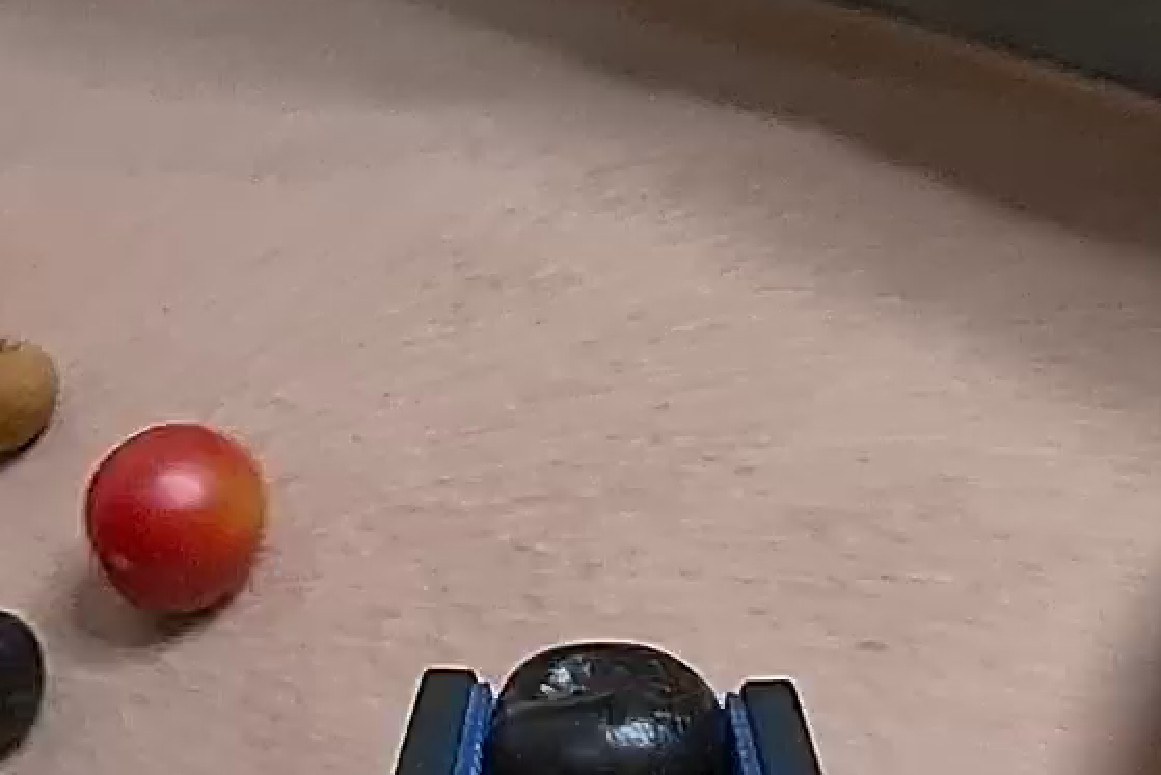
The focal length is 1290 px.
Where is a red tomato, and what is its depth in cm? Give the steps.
Position in the image: (171, 499)
Opposite edges: (174, 424), (174, 613)
Apparent size = 613 - 424 = 189 px
True size ~ 3.2 cm
Distance = focal length * true size / apparent size = 1290 * 3.2 / 189 = 21.8 cm
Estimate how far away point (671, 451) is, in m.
0.224
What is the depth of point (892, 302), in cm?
24.0
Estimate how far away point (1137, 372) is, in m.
0.221
